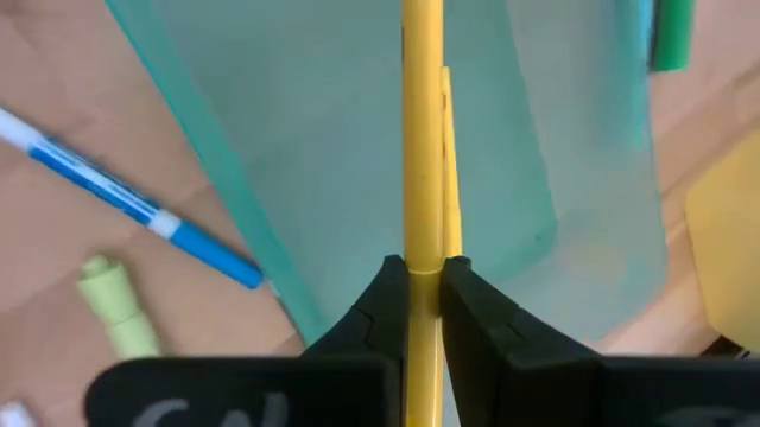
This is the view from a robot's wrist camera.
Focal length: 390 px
What translation of the gripper, in its own frame, lands the fingertips on the yellow marker seen at (423, 141), in metres? Reply in plain English. Answer: Move the gripper 0.000 m to the right, 0.039 m up and 0.005 m back.
Compute the displacement from the fingertips to the barrel seen at (423, 252) in the end-effector frame. Answer in metres. Reply in plain English. Answer: Travel 0.001 m to the right, 0.013 m up and 0.010 m back.
